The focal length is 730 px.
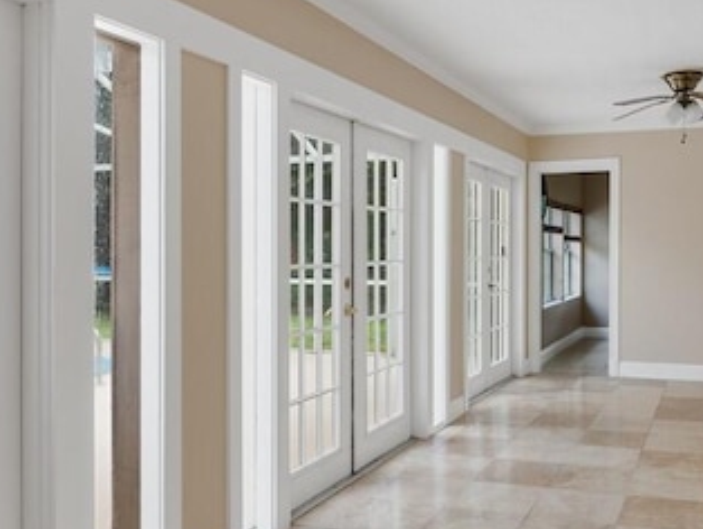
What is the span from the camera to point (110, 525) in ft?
9.80

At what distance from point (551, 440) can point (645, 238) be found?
3060 mm

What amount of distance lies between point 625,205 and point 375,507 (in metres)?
4.59

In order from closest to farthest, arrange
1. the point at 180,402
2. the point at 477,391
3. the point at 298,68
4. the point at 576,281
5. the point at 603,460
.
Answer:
the point at 180,402 < the point at 298,68 < the point at 603,460 < the point at 477,391 < the point at 576,281

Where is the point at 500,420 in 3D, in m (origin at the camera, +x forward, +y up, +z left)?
(5.37, -1.17, -1.13)

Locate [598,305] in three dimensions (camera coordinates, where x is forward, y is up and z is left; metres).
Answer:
(10.63, -0.63, -3.77)

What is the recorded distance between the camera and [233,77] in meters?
3.07

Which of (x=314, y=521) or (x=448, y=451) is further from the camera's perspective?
(x=448, y=451)

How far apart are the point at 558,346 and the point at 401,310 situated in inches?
195

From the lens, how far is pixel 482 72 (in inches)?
205

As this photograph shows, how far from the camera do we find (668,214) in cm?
681

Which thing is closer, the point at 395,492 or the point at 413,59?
the point at 395,492

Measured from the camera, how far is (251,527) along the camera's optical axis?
3.43m

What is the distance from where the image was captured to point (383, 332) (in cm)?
463

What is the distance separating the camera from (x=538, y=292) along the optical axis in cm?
742

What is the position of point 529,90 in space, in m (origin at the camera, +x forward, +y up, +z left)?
(5.70, 1.39, -1.44)

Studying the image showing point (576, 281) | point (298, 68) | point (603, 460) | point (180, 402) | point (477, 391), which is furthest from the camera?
point (576, 281)

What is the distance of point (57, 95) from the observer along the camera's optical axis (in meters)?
2.33

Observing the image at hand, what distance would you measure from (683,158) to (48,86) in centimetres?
604

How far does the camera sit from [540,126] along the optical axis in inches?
283

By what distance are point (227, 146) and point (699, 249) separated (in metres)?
5.32

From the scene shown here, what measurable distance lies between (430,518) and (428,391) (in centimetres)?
154

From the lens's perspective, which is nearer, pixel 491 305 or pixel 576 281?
pixel 491 305
